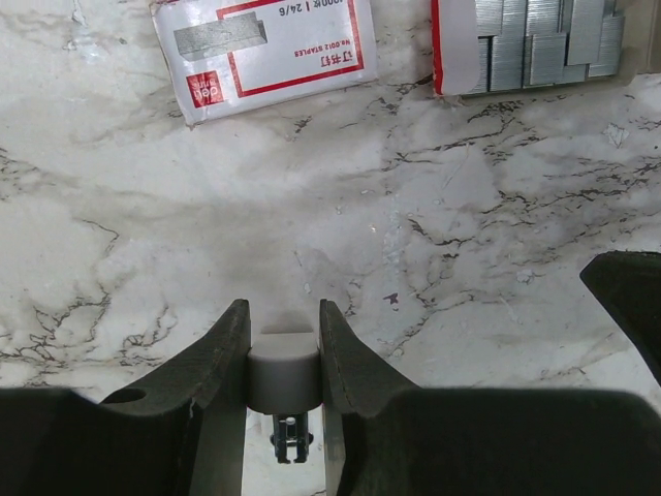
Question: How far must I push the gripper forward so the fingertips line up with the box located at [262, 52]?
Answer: 2.4 in.

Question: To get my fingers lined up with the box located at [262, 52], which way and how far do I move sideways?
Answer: Left 0.3 in.

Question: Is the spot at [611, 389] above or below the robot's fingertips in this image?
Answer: Below.

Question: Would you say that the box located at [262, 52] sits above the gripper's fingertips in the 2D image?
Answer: Yes.

